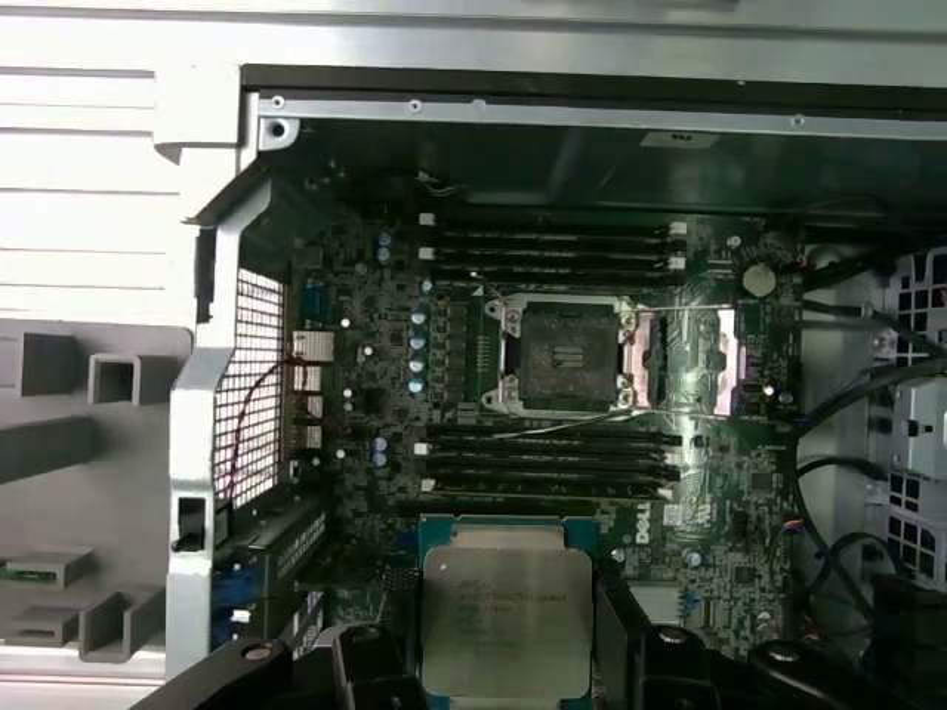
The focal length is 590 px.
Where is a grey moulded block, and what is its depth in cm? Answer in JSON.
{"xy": [116, 624], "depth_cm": 35.7}
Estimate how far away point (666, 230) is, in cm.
34.7
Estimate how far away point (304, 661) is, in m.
0.110
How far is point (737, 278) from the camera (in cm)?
35.8
